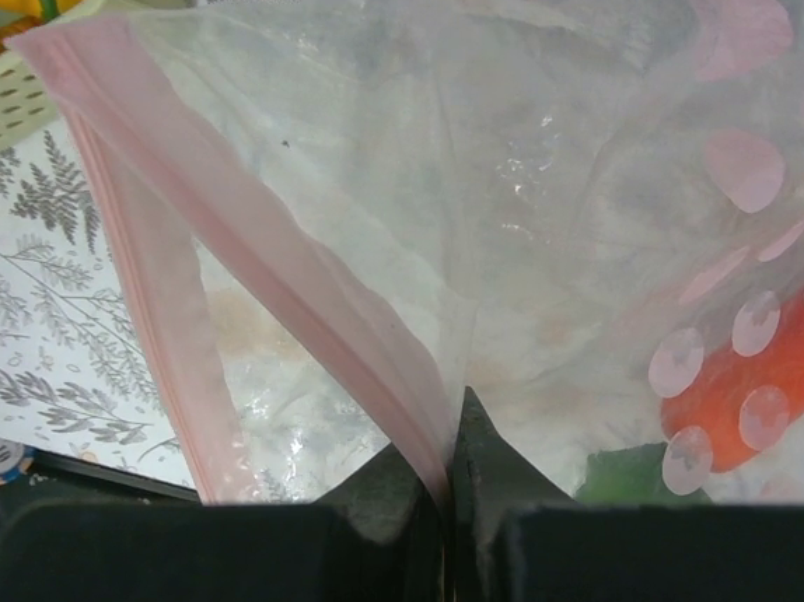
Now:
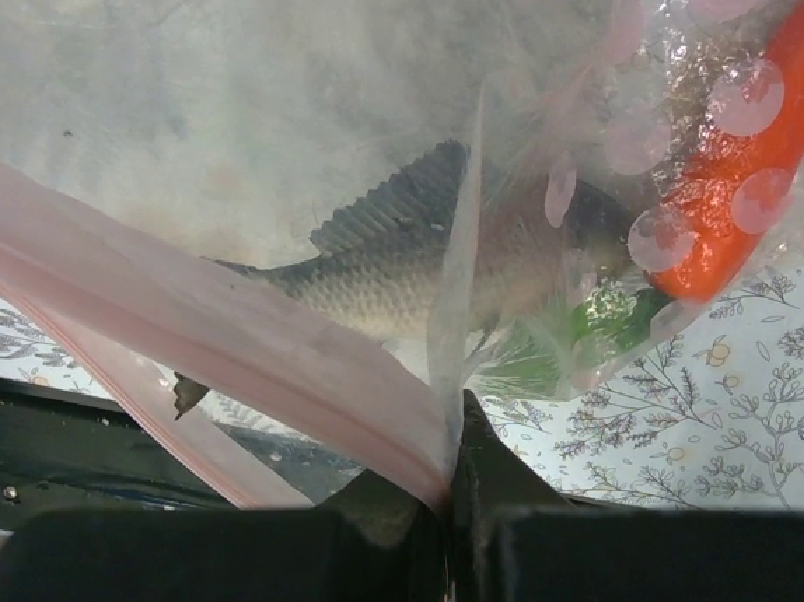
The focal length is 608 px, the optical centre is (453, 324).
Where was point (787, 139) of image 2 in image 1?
moved
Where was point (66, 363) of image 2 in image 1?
[119, 439]
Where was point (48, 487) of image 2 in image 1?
hidden
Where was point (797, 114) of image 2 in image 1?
moved
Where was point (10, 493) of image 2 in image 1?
hidden
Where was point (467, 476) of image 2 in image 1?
on the gripper
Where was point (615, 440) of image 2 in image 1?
hidden
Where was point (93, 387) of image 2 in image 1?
[141, 465]
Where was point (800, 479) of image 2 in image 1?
out of view
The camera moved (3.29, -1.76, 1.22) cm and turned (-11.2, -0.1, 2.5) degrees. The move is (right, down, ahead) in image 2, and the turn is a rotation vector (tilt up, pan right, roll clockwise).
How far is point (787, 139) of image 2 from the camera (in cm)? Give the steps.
Same point in image 1: it moved, so can't triangulate
Depth by eye ≈ 25.4 cm
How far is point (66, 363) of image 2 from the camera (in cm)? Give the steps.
Same point in image 1: (119, 439)
Lens distortion: small
With the camera's turn undone = (119, 439) rotated by (11.2, 0.1, -2.5) degrees = (130, 333)
Disparity in x = 130 - 66 = 64 px
Pixels from centre = 130 - 453 = -323 px
Depth = (focal length × move right - pixels from centre × move ahead) / disparity = (608 × 3.29 - (-323) × 1.22) / 64 = (2000.32 - (-394.06)) / 64 = 2394.38 / 64 = 37.4 cm
